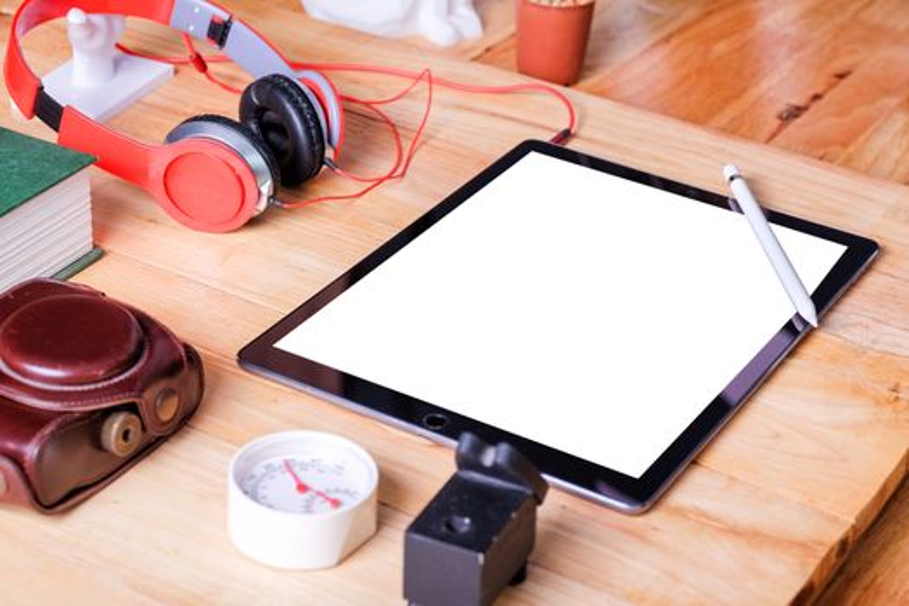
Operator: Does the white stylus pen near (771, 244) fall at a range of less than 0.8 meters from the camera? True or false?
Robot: false
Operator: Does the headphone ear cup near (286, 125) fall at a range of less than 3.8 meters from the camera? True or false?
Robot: true
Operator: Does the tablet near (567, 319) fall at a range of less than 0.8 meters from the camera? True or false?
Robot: false
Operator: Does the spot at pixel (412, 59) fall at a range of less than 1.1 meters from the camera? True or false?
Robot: false
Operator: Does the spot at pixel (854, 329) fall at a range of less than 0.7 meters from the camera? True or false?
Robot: false
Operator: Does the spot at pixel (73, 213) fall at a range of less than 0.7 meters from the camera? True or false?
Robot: false
